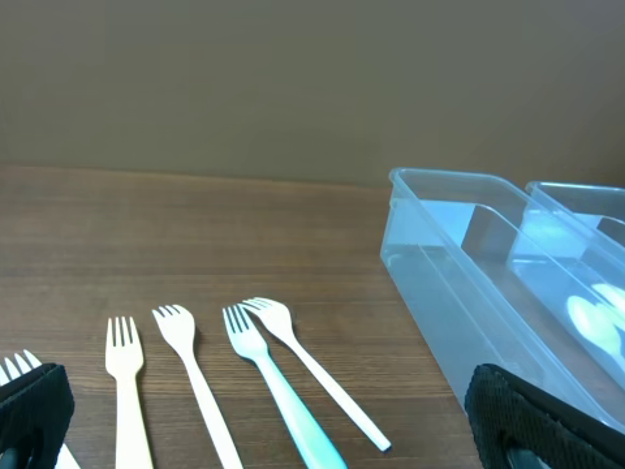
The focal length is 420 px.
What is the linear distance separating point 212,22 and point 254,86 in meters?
0.092

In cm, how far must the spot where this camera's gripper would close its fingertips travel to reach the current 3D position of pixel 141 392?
22.6

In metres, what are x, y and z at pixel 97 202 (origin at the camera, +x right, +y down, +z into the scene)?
(-0.264, -0.039, 0.494)

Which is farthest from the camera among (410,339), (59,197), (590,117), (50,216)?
(590,117)

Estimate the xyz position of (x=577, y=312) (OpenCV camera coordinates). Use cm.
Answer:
(24.5, 7.2, 41.4)

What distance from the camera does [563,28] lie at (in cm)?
58.7

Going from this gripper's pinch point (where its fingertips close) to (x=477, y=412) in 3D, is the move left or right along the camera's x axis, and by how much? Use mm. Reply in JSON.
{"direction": "right", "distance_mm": 46}

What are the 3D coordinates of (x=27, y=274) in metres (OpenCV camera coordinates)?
(-0.260, 0.036, 0.362)

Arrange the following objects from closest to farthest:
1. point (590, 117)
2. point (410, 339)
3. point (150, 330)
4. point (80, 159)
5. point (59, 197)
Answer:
point (150, 330), point (410, 339), point (59, 197), point (80, 159), point (590, 117)

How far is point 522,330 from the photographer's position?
0.251 m

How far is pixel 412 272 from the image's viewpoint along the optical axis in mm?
407

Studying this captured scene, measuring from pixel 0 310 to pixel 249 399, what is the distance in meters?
0.218

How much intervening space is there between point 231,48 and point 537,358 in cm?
47.8

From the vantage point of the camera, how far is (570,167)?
706 mm

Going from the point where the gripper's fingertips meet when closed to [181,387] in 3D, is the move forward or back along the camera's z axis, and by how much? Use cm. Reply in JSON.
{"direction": "forward", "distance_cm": 19.4}

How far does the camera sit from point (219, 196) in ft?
1.830

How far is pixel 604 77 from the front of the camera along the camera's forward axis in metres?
0.634

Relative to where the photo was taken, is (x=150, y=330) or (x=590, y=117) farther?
(x=590, y=117)

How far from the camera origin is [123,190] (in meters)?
0.532

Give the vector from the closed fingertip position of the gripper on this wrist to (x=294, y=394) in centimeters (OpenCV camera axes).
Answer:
(-0.3, 7.9, 20.3)

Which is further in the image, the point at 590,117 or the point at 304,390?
the point at 590,117

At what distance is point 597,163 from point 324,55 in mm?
477

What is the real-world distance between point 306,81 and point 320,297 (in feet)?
1.022

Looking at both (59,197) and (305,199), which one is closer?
(59,197)

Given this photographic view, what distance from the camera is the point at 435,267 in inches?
14.16

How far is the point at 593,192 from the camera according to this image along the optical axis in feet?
1.586

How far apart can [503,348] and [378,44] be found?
0.429m
